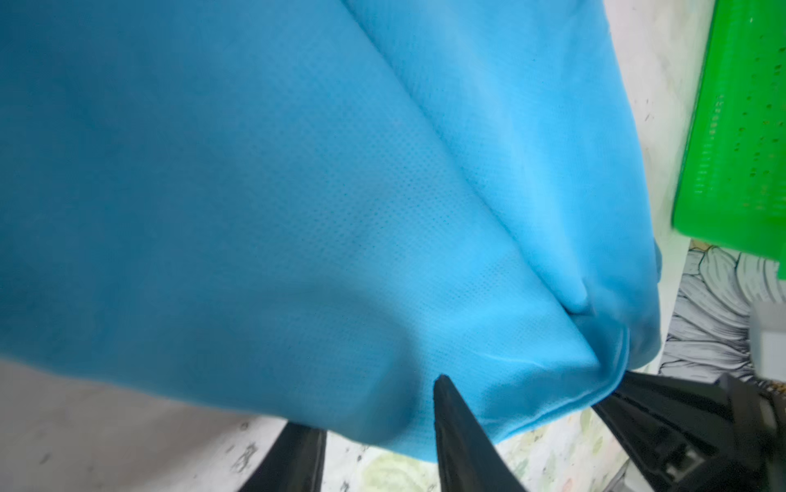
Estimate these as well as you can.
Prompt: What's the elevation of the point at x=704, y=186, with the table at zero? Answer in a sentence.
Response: Its height is 0.9 in.

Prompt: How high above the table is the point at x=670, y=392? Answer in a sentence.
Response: Its height is 2.4 in.

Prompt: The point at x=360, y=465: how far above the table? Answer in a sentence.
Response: It's 0.0 in up.

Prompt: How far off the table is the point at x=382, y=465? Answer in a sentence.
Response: Its height is 0.0 in.

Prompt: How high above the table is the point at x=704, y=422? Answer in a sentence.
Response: Its height is 3.1 in.

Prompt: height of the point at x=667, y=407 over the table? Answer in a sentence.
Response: It's 2.5 in up.

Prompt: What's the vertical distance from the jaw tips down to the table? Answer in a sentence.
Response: I'd estimate 0.8 in.

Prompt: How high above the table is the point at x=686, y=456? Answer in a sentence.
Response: It's 2.9 in up.

